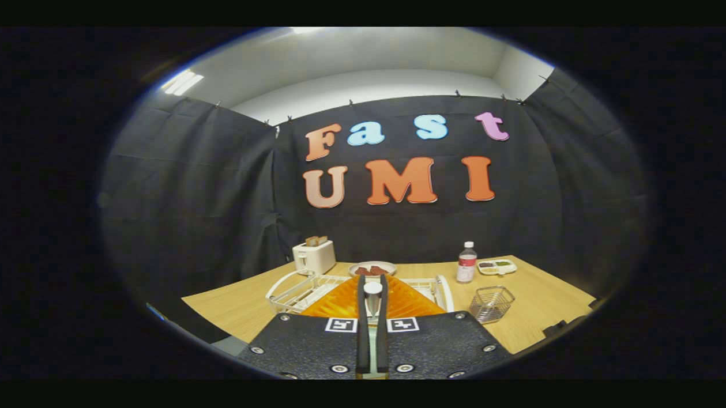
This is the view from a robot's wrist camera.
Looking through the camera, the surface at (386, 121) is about 945 mm away.
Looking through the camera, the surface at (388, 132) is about 935 mm away.
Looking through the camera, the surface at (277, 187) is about 1082 mm away.
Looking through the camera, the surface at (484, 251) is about 747 mm away.
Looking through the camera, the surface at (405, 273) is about 729 mm away.
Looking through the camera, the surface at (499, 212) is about 744 mm away.
